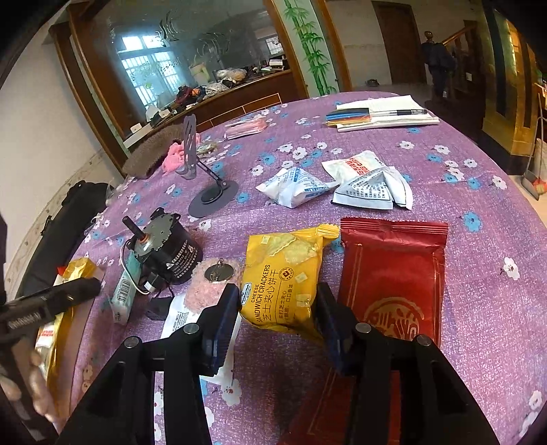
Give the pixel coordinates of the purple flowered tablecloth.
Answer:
[479, 308]

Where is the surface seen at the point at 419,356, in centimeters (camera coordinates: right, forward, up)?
(5.2, 5.5, -4.5)

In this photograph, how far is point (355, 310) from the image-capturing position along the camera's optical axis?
0.359 ft

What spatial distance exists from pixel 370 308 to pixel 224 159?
1.201 feet

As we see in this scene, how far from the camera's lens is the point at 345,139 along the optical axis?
29.5 cm

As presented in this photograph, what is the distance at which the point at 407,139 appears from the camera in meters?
0.250

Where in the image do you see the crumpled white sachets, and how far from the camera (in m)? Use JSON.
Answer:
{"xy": [344, 187], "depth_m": 0.190}

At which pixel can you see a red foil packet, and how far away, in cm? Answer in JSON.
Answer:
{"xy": [393, 270], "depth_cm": 11.7}

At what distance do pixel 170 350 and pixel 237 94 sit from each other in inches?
45.69

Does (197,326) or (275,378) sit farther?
(275,378)

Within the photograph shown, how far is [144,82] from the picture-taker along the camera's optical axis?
3.254ft

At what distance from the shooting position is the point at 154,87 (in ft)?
3.382

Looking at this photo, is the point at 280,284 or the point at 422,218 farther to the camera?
the point at 422,218

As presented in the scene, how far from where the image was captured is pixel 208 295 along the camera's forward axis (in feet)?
0.467

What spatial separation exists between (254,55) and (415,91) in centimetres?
325.0

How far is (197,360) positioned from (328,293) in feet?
0.226

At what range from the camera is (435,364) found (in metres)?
0.049

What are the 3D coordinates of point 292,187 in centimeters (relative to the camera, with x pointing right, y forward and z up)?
(1.5, 21.2, 4.8)

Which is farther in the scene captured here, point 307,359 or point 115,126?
point 115,126

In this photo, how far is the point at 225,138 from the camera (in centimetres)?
46.8
